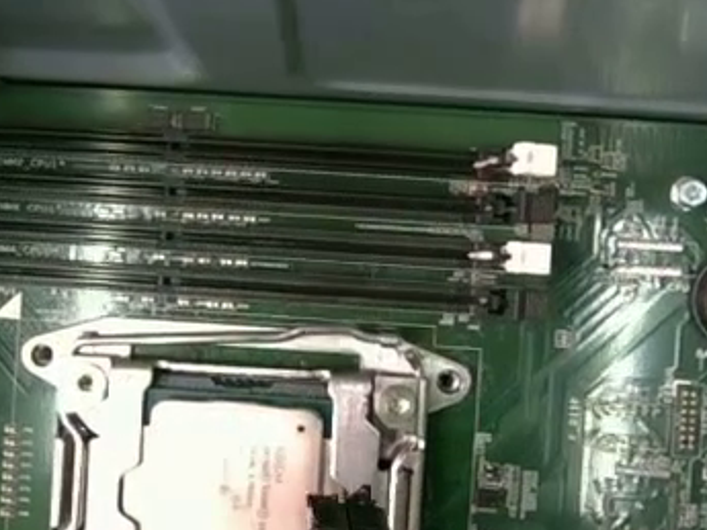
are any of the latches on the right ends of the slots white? yes, two are
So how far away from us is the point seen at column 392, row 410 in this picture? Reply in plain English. Measured from the camera, the point seen at column 392, row 410 is 182 mm away.
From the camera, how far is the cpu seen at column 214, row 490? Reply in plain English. The distance between the lens and the cpu seen at column 214, row 490 is 179 mm.
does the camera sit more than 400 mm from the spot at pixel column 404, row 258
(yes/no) no
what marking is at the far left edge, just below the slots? a white triangle
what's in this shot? A green circuit board with a processor held in a metal frame and a row of long memory slots above it, with a black gripper tip at the bottom edge.
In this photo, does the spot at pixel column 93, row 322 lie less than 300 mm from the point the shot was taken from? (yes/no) yes
